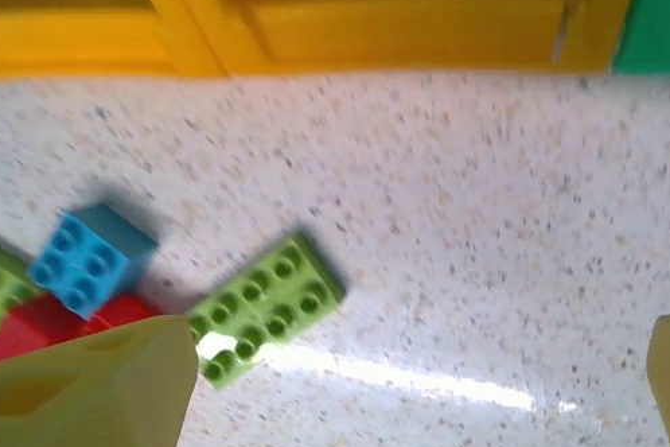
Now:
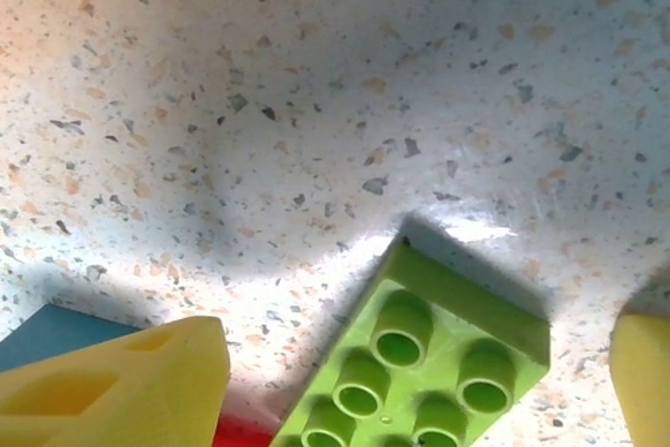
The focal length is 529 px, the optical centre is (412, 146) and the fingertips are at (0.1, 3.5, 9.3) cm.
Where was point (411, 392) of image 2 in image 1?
[274, 302]
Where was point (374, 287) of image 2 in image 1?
[282, 243]
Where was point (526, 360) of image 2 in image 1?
[335, 300]
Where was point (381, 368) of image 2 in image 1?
[267, 280]
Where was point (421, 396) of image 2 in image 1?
[278, 306]
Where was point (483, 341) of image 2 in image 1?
[317, 283]
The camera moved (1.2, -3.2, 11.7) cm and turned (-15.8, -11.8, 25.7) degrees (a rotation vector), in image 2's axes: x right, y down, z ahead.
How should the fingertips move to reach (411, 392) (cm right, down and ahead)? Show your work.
In image 1: (274, 302)
Lens distortion: small
Corrected for the turn = (274, 302) rotated by (15.8, 11.8, -25.7) degrees = (431, 172)
Shift in y = 172 - 392 = -220 px
Pixels from centre = 172 - 146 = 26 px
Depth = (focal length * move down - pixels from centre * move ahead) / shift = (529 * (-3.2) - 26 * 11.7) / (-220) = (-1692.8 - 304.2) / (-220) = -1997 / (-220) = 9.1 cm
Right of the camera = (x - centre x) * depth / focal length = (411 - 412) * 9.1 / 529 = 0.0 cm
Down from the camera = (y - centre y) * depth / focal length = (392 - 146) * 9.1 / 529 = 4.2 cm
Offset = (right, down, depth) - fingertips = (0.0, 4.2, 9.1) - (0.1, 3.5, 9.3) = (-0.1, 0.7, -0.2) cm
Between the fingers? yes
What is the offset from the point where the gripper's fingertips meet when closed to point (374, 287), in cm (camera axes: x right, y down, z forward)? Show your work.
In image 1: (282, 243)
Lens distortion: small
Corrected for the turn = (282, 243) rotated by (15.8, 11.8, -25.7) degrees = (413, 121)
Shift in y = 121 - 287 = -166 px
Pixels from centre = 121 - 146 = -25 px
Depth = (focal length * move down - pixels from centre * move ahead) / shift = (529 * (-3.2) - (-25) * 11.7) / (-166) = (-1692.8 - (-292.5)) / (-166) = -1400.3 / (-166) = 8.4 cm
Right of the camera = (x - centre x) * depth / focal length = (374 - 412) * 8.4 / 529 = -0.6 cm
Down from the camera = (y - centre y) * depth / focal length = (287 - 146) * 8.4 / 529 = 2.2 cm
Offset = (right, down, depth) - fingertips = (-0.6, 2.2, 8.4) - (0.1, 3.5, 9.3) = (-0.7, -1.3, -0.9) cm
Between the fingers? maybe
